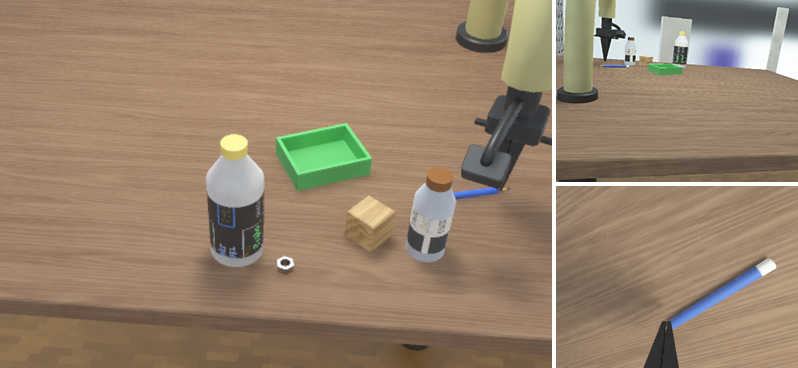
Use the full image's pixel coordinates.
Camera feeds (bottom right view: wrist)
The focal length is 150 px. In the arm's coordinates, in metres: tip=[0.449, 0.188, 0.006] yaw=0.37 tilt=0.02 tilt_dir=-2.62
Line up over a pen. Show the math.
Pen: at (724, 292)
Spot straight below the gripper: (668, 306)
Error right in the picture ~ 0.048 m
Error up in the picture ~ 0.023 m
Picture right, in the arm's axes = (cos(yaw), sin(yaw)) = (cos(0.37), sin(0.37)) = (0.932, 0.362)
Picture up, in the arm's axes = (-sin(yaw), cos(yaw)) = (-0.362, 0.932)
Move = error right * picture right + error up * picture up = 0.048 * (0.932, 0.362) + 0.023 * (-0.362, 0.932) = (0.036, 0.039) m
New position = tip + move = (0.449, 0.188) + (0.036, 0.039) = (0.485, 0.227) m
Length of the move = sqrt(0.036**2 + 0.039**2) = 0.053 m
Lined up before the move (within 0.02 m)? 0.053 >= 0.02, so no
